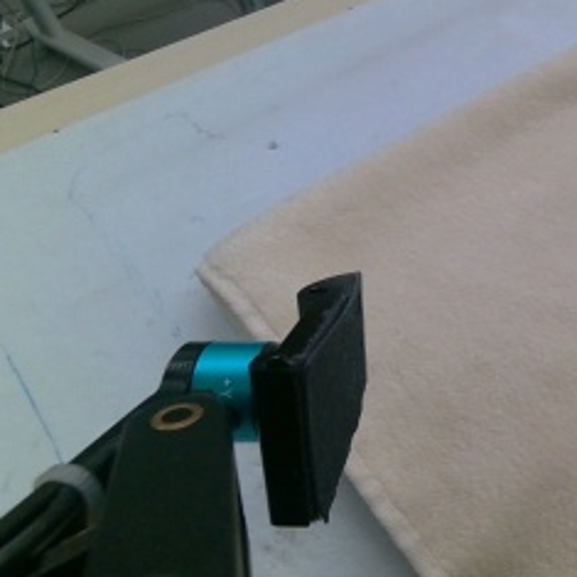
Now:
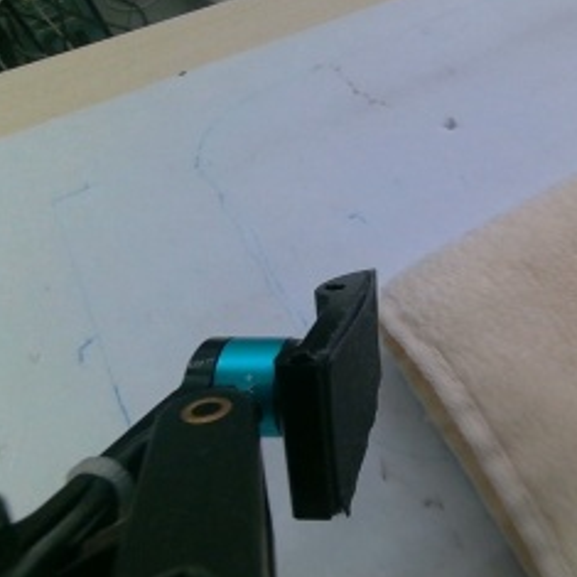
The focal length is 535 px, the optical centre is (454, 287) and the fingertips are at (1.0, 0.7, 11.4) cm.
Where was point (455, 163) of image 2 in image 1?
[276, 172]
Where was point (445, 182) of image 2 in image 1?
[267, 187]
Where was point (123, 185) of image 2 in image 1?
[9, 218]
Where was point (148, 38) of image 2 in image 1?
[25, 108]
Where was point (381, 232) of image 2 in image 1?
[217, 227]
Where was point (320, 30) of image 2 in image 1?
[171, 88]
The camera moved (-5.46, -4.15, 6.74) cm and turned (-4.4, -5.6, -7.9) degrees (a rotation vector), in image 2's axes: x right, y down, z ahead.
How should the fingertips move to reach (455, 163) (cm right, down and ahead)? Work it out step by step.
In image 1: (276, 172)
Lens distortion: small
With the camera's turn undone = (276, 172) rotated by (4.4, 5.6, 7.9) degrees = (349, 112)
Parallax in x = 349 − 455 = -106 px
Pixels from centre = 349 − 454 = -105 px
Depth = (focal length × move right − pixels from centre × move ahead) ÷ parallax = (535 × (-5.46) − (-105) × 6.74) ÷ (-106) = (-2921.1 − (-707.7)) ÷ (-106) = -2213.4 ÷ (-106) = 20.9 cm
Right of the camera = (x − centre x) × depth ÷ focal length = (455 − 454) × 20.9 ÷ 535 = 0.0 cm
Down from the camera = (y − centre y) × depth ÷ focal length = (163 − 287) × 20.9 ÷ 535 = -4.8 cm
Offset = (right, down, depth) − fingertips = (0.0, -4.8, 20.9) − (1.0, 0.7, 11.4) = (-1.0, -5.5, 9.5) cm
Between the fingers? no
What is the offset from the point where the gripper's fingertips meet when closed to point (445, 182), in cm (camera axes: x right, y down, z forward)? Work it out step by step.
In image 1: (267, 187)
Lens distortion: small
With the camera's turn undone = (267, 187) rotated by (4.4, 5.6, 7.9) degrees = (339, 126)
Parallax in x = 339 − 445 = -106 px
Pixels from centre = 339 − 454 = -115 px
Depth = (focal length × move right − pixels from centre × move ahead) ÷ parallax = (535 × (-5.46) − (-115) × 6.74) ÷ (-106) = (-2921.1 − (-775.1)) ÷ (-106) = -2146 ÷ (-106) = 20.2 cm
Right of the camera = (x − centre x) × depth ÷ focal length = (445 − 454) × 20.2 ÷ 535 = -0.3 cm
Down from the camera = (y − centre y) × depth ÷ focal length = (182 − 287) × 20.2 ÷ 535 = -4.0 cm
Offset = (right, down, depth) − fingertips = (-0.3, -4.0, 20.2) − (1.0, 0.7, 11.4) = (-1.3, -4.7, 8.8) cm
Between the fingers? no
